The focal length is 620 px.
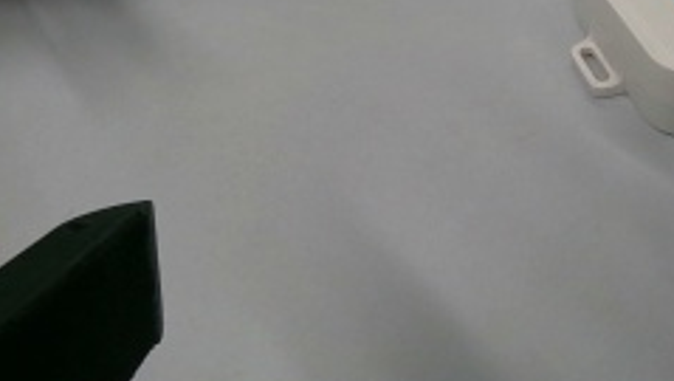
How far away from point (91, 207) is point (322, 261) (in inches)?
4.03

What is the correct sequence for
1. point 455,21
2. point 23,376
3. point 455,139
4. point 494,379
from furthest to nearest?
1. point 455,21
2. point 455,139
3. point 494,379
4. point 23,376

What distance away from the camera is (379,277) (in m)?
0.18

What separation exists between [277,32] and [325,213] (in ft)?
0.32

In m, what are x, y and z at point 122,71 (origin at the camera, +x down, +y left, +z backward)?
(-0.053, 0.095, -0.281)

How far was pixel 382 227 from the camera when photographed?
189 millimetres

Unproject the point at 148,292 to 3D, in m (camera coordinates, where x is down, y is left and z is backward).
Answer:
(0.014, 0.026, -0.089)

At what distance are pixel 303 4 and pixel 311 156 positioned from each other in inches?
3.28

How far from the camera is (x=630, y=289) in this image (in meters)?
0.15

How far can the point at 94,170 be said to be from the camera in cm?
25.1

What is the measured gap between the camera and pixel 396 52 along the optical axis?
227mm

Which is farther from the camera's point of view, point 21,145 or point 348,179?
point 21,145

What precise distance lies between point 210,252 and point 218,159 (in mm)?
39

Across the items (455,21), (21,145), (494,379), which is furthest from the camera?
(21,145)

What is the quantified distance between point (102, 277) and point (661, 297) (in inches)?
5.15

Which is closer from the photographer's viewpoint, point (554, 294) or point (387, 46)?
point (554, 294)

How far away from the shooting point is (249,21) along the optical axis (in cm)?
26.9

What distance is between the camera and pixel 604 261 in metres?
0.16

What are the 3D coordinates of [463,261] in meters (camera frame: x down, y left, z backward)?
(0.020, -0.036, -0.173)

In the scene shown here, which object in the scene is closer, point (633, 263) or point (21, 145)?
point (633, 263)

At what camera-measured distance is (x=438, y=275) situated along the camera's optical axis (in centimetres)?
17.3

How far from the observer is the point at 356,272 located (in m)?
0.18

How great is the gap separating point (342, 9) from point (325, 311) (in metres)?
0.13
